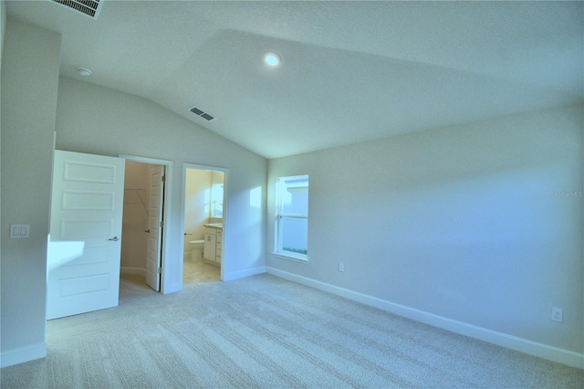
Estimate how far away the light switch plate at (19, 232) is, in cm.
233.4
